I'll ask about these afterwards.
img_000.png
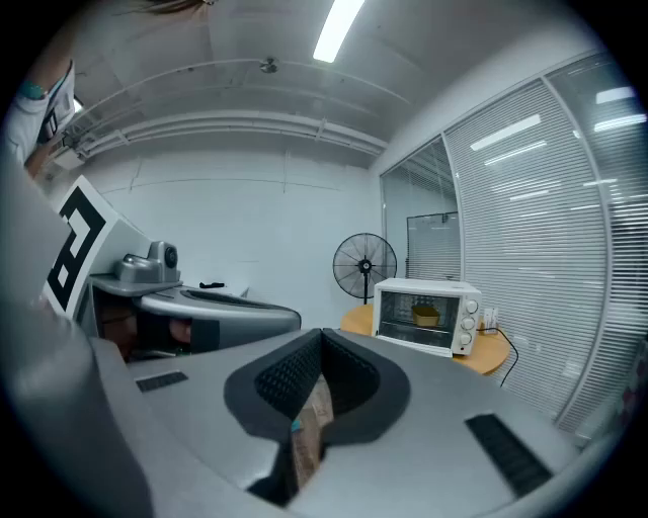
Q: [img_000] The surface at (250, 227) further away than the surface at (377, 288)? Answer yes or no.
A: yes
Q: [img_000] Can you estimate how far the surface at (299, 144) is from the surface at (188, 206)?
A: 1.85 metres
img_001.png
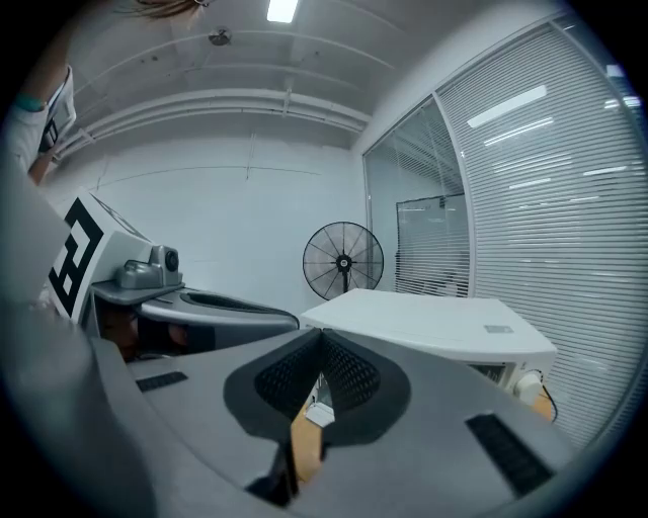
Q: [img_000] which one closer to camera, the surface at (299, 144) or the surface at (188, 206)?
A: the surface at (188, 206)
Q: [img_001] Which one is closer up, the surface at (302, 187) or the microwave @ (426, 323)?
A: the microwave @ (426, 323)
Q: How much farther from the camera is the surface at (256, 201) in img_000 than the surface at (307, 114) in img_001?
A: 0.48 metres
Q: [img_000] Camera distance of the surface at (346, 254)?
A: 1.83 metres
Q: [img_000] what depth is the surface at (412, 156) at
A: 1.51 metres
